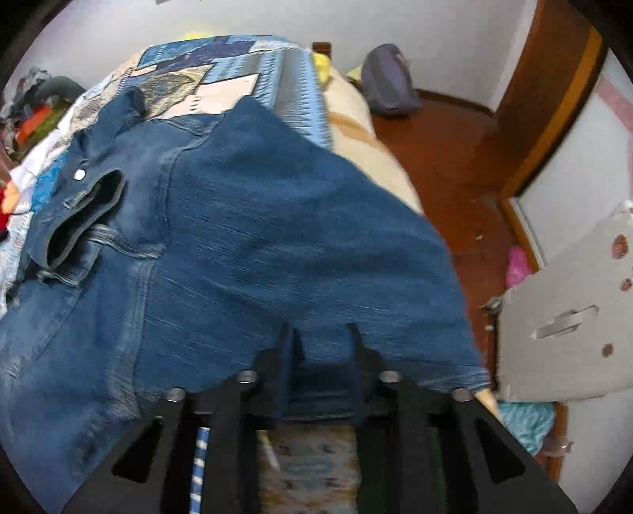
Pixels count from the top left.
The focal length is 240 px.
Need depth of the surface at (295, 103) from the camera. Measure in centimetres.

21.7 centimetres

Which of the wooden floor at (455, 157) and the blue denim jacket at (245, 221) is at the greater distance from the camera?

the wooden floor

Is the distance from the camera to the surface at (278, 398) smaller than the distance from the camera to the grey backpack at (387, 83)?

yep

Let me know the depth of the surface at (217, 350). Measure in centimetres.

10.3 centimetres

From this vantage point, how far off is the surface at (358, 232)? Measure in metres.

0.142 metres

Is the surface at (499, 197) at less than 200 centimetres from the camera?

yep

